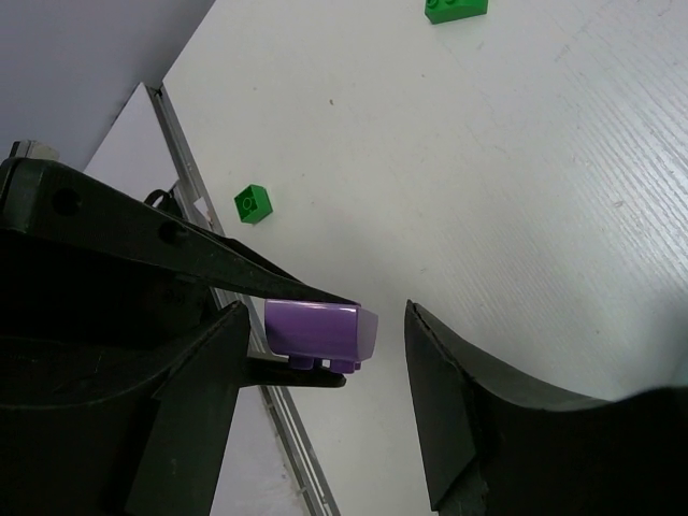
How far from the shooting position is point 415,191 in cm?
37.5

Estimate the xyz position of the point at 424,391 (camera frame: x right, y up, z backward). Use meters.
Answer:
(0.022, -0.035, -0.114)

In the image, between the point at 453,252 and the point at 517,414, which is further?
the point at 453,252

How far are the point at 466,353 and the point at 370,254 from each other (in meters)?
0.305

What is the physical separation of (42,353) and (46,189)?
4.7cm

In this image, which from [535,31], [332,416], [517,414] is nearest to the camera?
[517,414]

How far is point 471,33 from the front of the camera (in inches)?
13.68

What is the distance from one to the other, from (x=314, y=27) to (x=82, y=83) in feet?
1.253

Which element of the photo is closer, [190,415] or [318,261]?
[190,415]

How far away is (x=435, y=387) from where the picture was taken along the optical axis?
101mm

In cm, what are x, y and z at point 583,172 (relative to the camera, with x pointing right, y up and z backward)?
(17.1, 6.6, -29.9)

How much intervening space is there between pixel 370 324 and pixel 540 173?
0.733 feet

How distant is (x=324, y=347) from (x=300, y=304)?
0.017 m

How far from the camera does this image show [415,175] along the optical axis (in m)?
0.375

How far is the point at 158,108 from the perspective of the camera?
62.4cm

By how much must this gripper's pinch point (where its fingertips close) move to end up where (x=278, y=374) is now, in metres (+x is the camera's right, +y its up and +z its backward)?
(-0.018, -0.025, -0.009)

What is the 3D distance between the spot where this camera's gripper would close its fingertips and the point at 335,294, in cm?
27.5

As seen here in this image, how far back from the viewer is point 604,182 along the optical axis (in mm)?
292

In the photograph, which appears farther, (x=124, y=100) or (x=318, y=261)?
(x=124, y=100)

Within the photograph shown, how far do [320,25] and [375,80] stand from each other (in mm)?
103

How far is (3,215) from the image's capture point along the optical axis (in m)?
0.114

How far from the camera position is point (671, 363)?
269 millimetres

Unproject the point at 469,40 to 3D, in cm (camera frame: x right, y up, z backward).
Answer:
(10.4, 18.7, -34.9)

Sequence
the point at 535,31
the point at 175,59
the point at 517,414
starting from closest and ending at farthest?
the point at 517,414 → the point at 535,31 → the point at 175,59

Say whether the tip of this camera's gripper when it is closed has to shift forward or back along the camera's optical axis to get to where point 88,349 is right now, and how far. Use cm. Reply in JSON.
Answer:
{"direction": "back", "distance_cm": 1.8}

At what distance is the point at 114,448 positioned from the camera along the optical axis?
0.205ft

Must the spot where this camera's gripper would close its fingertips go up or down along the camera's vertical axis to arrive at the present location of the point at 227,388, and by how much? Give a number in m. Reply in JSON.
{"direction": "down", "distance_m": 0.019}
